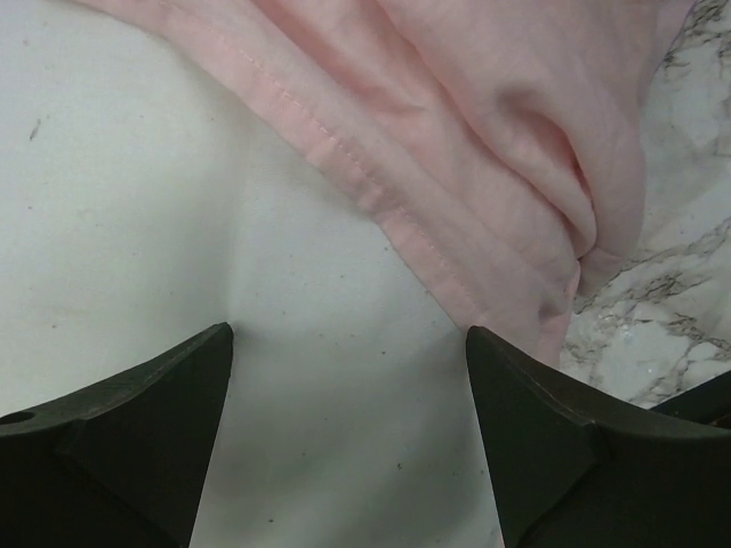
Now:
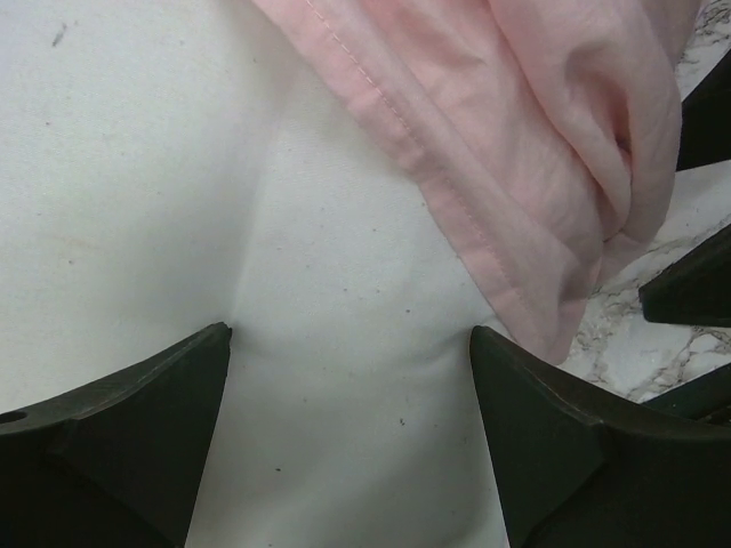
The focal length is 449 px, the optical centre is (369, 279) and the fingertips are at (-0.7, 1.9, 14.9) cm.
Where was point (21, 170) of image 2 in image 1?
[11, 251]
